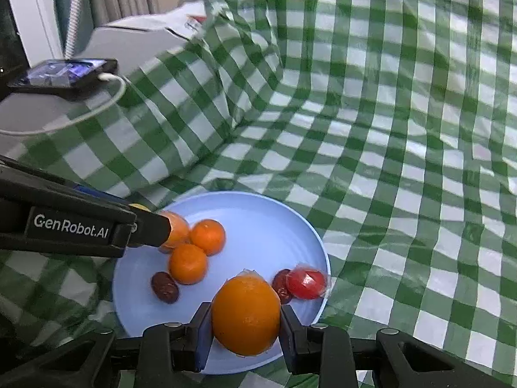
<question>Assuming they are the same real size, which would fill less of this camera's frame, the orange at (245, 308) or the wrinkled brown date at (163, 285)?</question>
<answer>the wrinkled brown date</answer>
<question>If you guide a person facing the camera toward the wrinkled brown date by clock directions, with 12 straight ahead, is it closer to 3 o'clock or 9 o'clock?</question>
<answer>3 o'clock</answer>
<question>To touch the orange at (245, 308), would the camera have to travel farther than the wrinkled brown date is from it?</question>
<answer>no</answer>
<question>Is the wrinkled brown date's pixel x-coordinate greater than half the image width?</question>
<answer>no</answer>
